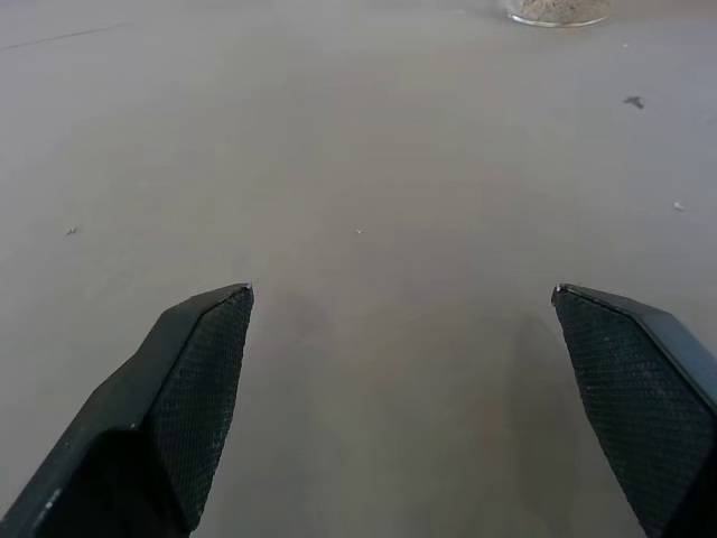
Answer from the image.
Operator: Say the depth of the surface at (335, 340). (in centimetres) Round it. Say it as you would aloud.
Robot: eleven centimetres
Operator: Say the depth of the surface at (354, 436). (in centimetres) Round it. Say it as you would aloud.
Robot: nine centimetres
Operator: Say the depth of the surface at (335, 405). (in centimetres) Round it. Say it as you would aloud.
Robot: nine centimetres
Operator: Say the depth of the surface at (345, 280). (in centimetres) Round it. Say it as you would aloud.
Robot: twelve centimetres
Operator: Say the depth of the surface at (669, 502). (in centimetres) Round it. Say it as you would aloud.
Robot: six centimetres
